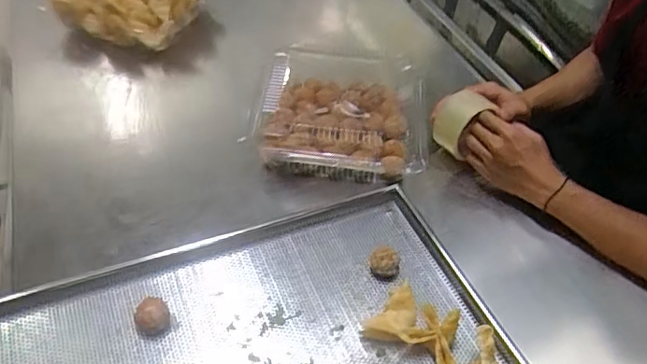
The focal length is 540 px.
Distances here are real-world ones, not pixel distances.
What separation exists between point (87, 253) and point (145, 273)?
14.6 centimetres

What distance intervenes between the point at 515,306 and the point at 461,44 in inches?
61.23

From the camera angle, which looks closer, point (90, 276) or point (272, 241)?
point (90, 276)

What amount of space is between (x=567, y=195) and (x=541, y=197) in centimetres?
3.4

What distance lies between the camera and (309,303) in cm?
65.9

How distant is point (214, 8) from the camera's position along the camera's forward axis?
1073mm

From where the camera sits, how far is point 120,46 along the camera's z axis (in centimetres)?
103.4

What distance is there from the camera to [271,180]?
813mm

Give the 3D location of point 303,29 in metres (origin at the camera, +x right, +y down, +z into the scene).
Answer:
(-0.055, -0.417, 1.472)

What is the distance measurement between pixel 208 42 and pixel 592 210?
772 mm

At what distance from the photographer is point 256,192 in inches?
31.58

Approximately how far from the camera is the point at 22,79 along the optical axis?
1149mm

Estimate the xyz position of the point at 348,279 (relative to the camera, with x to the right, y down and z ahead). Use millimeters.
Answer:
(31, 123, 681)

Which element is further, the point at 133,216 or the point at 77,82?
the point at 77,82

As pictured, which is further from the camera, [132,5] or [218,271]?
[132,5]

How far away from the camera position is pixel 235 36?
42.95 inches

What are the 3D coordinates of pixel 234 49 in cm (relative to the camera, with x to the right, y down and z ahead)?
(-18.3, -27.2, 110.9)

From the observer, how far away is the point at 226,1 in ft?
3.568

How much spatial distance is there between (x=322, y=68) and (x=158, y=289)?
18.29 inches

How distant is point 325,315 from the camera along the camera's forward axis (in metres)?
0.650

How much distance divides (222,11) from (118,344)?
0.736 metres

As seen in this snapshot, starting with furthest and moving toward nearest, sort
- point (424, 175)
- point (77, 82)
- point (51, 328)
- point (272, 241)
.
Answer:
1. point (77, 82)
2. point (424, 175)
3. point (272, 241)
4. point (51, 328)

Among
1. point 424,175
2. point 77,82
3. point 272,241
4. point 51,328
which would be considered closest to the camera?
point 51,328
